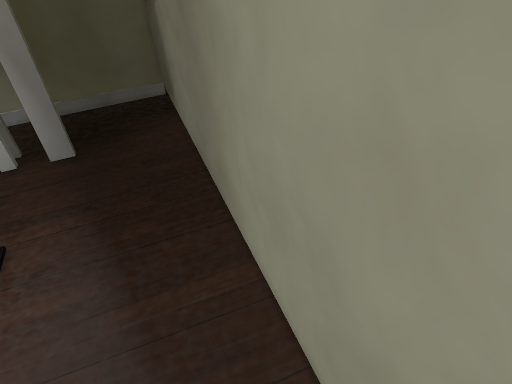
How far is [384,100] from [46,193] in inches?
92.19

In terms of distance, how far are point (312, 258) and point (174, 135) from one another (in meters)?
2.112

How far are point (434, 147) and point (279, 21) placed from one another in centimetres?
45.1

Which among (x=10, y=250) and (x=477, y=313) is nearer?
(x=477, y=313)

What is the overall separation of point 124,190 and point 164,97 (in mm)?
1565

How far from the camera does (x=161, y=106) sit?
10.762 feet

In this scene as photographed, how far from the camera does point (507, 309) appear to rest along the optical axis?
38.4 centimetres

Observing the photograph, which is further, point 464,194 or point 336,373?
point 336,373

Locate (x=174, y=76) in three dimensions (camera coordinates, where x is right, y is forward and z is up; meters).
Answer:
(-0.616, 2.635, 0.873)

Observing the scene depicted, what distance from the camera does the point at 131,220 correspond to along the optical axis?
1.961m

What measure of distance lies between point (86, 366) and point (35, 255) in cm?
77.9

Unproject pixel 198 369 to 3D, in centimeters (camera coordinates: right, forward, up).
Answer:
(-20.7, 125.5, -63.9)

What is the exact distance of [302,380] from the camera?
47.09 inches

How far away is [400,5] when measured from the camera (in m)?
0.407

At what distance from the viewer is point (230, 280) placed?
1566 millimetres

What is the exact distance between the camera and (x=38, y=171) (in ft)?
8.146

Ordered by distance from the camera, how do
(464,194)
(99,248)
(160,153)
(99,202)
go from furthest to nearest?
1. (160,153)
2. (99,202)
3. (99,248)
4. (464,194)

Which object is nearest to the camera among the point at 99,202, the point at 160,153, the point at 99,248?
the point at 99,248

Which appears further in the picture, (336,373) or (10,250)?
(10,250)

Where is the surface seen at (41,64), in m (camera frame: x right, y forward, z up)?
(-1.927, 3.131, 1.146)

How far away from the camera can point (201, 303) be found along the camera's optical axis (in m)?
1.480

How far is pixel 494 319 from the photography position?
405 mm

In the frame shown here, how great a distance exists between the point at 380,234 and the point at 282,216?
0.499m
